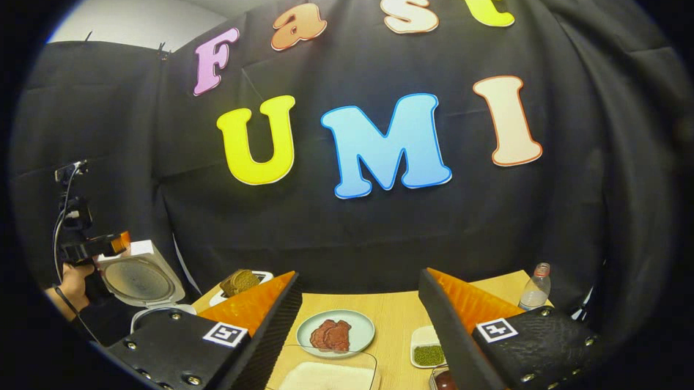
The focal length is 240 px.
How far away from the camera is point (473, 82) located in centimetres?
55.3

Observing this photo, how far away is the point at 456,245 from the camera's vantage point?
2.097ft

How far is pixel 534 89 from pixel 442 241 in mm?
637

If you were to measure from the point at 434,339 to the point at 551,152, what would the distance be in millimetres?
685

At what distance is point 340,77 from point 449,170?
17.80 inches

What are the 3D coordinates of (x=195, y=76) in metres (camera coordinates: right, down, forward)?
(-0.651, -0.540, 0.716)

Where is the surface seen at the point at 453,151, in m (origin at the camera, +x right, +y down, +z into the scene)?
(0.298, -0.135, 0.602)

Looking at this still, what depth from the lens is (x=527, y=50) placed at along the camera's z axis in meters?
0.471

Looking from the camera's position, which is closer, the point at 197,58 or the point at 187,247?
the point at 197,58

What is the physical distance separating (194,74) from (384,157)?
34.67 inches

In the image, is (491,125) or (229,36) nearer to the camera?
(491,125)

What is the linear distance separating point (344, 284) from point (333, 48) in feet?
2.884

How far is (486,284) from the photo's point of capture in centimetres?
56.2

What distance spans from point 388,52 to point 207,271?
1190 mm

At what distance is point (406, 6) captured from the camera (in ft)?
1.784

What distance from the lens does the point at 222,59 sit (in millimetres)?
693

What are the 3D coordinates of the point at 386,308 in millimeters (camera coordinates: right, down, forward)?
(106, 363, 585)

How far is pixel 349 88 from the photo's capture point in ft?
2.075

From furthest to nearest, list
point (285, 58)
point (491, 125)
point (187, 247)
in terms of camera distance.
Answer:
1. point (187, 247)
2. point (285, 58)
3. point (491, 125)

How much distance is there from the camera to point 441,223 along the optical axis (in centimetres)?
64.0

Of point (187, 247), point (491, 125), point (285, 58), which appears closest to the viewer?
point (491, 125)

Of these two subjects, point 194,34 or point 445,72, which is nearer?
point 445,72

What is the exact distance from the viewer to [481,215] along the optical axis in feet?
1.998
